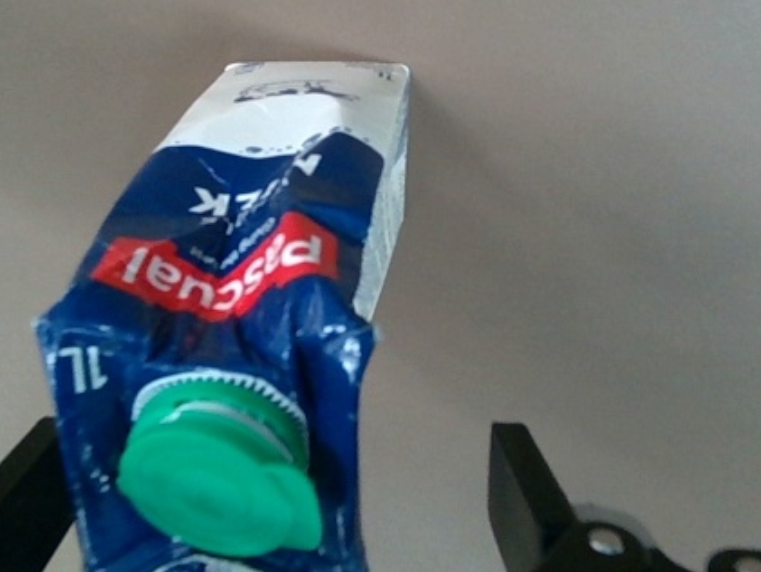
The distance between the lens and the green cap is 4 inches.
